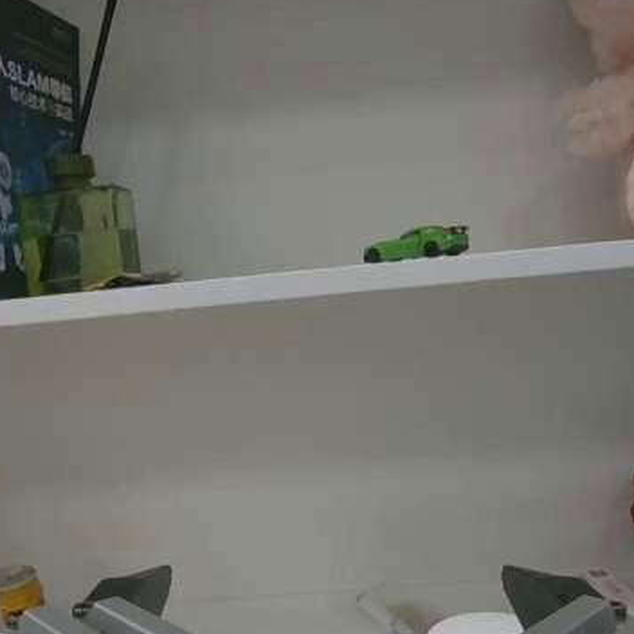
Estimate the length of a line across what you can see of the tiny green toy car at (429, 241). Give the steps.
Actual size: about 8.0 cm
Opposite edges: (365, 248), (469, 237)
Size in the image = sqrt((469 - 365)^2 + (248 - 237)^2) = 105 px
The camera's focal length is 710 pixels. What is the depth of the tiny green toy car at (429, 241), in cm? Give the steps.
Distance from the camera = focal length * actual size / size in the image = 710 * 8.0 / 105 = 54.1 cm
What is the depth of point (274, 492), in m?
0.77
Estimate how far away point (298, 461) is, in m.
0.76
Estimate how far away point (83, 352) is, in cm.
75.0
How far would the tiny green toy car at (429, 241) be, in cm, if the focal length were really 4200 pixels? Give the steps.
Distance from the camera = focal length * actual size / size in the image = 4200 * 8.0 / 105 = 320.0 cm
